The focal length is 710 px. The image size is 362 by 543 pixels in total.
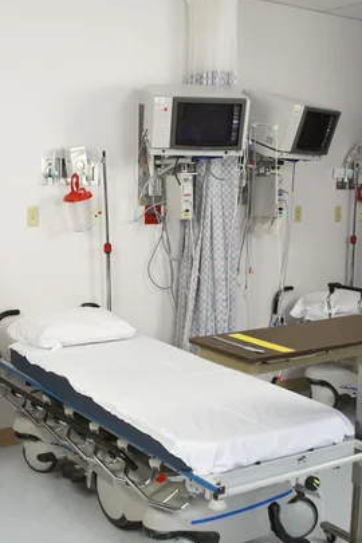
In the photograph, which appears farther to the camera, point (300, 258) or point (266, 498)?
point (300, 258)

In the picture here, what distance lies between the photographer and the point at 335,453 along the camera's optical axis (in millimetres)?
2965

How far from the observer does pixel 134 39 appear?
4.69 m

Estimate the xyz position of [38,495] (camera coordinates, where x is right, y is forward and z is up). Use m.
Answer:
(-0.77, 3.75, -1.21)

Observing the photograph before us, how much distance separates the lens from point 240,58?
16.9 ft

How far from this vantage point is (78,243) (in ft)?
15.0

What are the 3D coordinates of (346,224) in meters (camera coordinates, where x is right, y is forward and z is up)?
(1.39, 6.04, 0.39)

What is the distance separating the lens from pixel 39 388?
3.75 meters

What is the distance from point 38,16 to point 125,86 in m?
0.70

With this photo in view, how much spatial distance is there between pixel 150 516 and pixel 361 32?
450 centimetres

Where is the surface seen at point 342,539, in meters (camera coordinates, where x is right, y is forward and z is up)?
(0.76, 3.30, -1.26)

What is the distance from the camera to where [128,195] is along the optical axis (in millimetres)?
4758

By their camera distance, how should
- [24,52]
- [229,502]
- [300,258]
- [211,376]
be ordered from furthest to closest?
[300,258] → [24,52] → [211,376] → [229,502]

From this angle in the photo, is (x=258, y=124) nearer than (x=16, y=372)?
No

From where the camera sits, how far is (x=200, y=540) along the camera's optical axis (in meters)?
3.16

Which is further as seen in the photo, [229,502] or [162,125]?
[162,125]

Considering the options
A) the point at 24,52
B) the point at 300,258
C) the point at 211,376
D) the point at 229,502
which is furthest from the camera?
the point at 300,258

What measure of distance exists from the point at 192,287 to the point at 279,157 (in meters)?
1.08

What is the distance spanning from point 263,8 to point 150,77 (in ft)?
3.62

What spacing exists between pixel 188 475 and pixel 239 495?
35 cm

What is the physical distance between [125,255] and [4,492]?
1758 mm

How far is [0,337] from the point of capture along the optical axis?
4338 mm

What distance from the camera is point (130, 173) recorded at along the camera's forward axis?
475 cm
